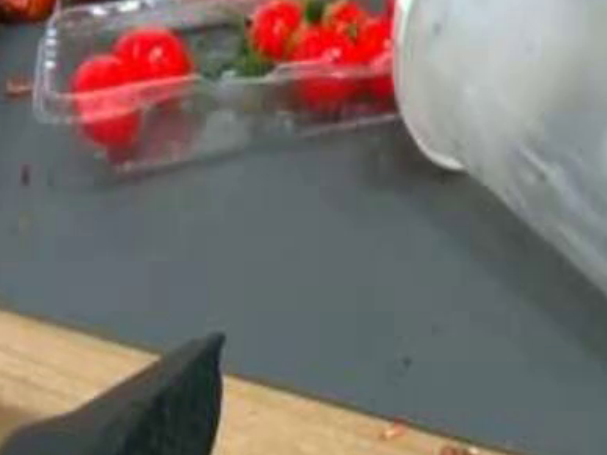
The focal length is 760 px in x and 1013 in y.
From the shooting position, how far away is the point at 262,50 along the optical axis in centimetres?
38.6

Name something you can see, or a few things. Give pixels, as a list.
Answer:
- clear cup (595,121)

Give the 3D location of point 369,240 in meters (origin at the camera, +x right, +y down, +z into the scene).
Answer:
(0.026, 0.004, 0.297)

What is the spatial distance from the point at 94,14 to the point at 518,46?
0.736ft

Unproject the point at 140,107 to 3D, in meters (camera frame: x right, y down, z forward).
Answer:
(-0.063, -0.036, 0.334)

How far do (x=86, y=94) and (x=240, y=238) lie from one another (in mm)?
73

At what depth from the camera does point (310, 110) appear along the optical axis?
357 mm

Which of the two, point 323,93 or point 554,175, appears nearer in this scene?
point 554,175

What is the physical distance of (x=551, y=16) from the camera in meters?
0.24

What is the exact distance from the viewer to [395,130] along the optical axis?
35.8 centimetres

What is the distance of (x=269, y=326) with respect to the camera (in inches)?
10.46

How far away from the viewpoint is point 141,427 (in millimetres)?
100

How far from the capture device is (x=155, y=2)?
41.3 cm

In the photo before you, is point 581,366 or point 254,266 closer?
point 581,366

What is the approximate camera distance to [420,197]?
31.6cm

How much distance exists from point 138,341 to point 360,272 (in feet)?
0.26

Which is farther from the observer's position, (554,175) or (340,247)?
(340,247)

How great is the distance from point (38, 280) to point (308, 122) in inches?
4.89
